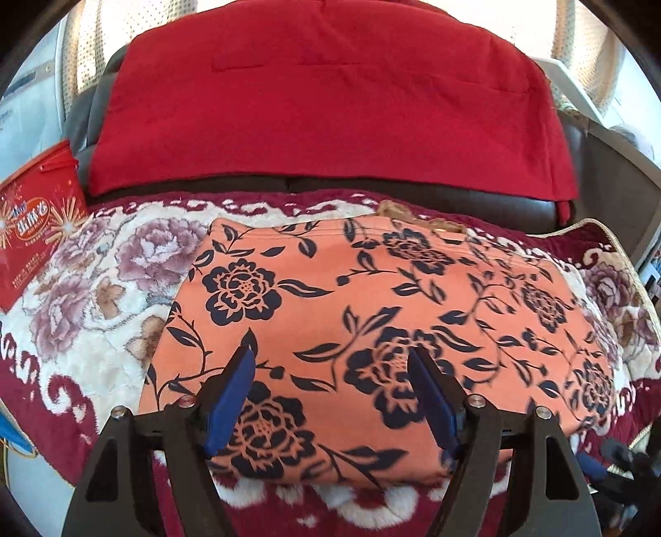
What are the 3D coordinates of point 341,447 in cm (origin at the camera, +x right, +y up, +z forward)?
(0.7, -9.4, 12.1)

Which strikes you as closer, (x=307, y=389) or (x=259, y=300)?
(x=307, y=389)

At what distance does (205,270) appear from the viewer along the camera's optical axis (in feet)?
0.712

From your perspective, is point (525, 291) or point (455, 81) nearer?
point (525, 291)

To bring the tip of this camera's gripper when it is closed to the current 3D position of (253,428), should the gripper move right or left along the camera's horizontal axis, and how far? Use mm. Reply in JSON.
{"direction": "left", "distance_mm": 47}

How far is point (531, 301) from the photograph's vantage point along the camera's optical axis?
20.6 centimetres

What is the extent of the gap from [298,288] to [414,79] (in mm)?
442

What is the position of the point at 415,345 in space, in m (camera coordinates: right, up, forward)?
(0.059, -0.044, 0.164)

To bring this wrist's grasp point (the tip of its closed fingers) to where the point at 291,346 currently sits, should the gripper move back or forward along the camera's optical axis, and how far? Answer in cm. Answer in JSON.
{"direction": "forward", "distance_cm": 4.2}

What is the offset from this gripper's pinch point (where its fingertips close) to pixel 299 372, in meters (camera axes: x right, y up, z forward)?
(-0.019, -0.025, 0.028)

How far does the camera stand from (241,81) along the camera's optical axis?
345 millimetres

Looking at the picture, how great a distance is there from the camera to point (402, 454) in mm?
114

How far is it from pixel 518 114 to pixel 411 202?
1.174 ft

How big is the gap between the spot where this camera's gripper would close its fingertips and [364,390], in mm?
41

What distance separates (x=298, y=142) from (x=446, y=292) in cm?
33.3

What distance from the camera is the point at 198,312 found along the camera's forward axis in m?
0.185

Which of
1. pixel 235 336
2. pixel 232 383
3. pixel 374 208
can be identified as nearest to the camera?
pixel 232 383

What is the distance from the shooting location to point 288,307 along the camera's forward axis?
7.71 inches

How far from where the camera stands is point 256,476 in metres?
0.113

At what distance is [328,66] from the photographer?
0.341 m

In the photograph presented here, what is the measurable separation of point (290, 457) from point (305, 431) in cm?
1.9

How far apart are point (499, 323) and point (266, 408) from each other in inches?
7.64

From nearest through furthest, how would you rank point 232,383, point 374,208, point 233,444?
point 232,383
point 233,444
point 374,208

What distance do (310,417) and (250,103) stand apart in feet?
1.543

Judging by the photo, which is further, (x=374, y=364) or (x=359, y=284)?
(x=359, y=284)

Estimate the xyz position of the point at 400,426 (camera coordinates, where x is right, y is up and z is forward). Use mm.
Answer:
(42, -84, 127)

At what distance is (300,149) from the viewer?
0.377 metres
